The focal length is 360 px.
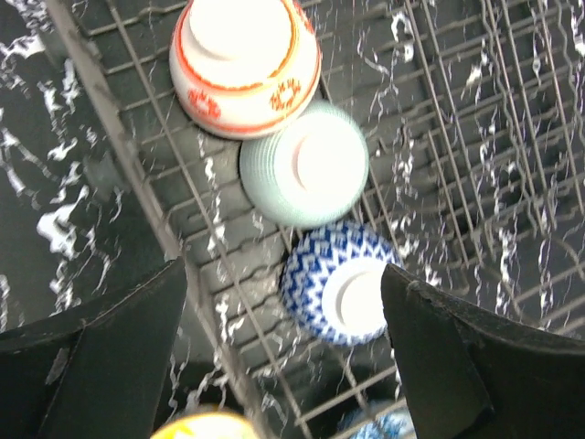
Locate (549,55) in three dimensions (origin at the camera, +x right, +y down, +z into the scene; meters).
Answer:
(0.279, -0.176, 0.374)

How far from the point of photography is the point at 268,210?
29.3cm

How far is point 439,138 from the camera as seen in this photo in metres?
0.356

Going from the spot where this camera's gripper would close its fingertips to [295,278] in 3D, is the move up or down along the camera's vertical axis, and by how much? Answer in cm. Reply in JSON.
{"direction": "down", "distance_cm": 2.8}

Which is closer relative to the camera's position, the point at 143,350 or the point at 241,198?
the point at 143,350

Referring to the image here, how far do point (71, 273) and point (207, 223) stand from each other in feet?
0.382

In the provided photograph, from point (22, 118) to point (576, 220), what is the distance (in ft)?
1.867

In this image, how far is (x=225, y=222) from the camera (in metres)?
0.316

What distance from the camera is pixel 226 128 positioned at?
257 millimetres

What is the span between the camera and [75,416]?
73 millimetres

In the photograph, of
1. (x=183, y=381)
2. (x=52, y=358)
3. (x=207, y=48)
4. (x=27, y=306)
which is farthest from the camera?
(x=183, y=381)

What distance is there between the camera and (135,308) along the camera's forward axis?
0.328 ft

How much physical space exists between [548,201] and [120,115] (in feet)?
1.487

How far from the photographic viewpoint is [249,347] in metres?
0.339

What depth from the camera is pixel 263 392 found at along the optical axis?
0.352m

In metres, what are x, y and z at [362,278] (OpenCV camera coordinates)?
(0.061, 0.045, 0.285)

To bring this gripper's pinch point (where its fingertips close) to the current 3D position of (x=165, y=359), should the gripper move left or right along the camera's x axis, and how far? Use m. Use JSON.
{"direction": "left", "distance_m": 0.040}

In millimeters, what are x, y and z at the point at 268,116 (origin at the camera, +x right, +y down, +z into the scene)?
(-12, -73, 247)

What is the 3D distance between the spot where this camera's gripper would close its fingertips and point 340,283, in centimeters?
14.3

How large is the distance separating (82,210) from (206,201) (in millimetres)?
98

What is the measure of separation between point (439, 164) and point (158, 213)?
27.3cm

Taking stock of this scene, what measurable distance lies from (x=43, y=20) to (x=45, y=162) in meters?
0.103

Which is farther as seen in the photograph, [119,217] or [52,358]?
[119,217]

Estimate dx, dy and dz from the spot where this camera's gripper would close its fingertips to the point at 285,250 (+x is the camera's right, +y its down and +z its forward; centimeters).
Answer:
(0.2, 0.7, 18.6)

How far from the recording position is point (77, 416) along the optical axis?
0.073 m

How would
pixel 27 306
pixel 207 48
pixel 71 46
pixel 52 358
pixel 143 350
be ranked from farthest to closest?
1. pixel 27 306
2. pixel 71 46
3. pixel 207 48
4. pixel 143 350
5. pixel 52 358

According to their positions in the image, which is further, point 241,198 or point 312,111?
point 241,198
